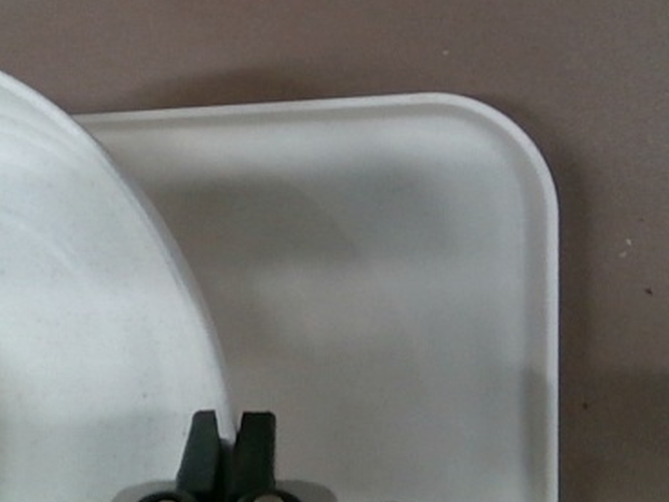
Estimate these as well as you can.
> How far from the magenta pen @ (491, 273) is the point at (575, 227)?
No magenta pen in this image
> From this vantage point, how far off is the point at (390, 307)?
21.4 cm
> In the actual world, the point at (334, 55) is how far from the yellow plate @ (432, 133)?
No yellow plate in view
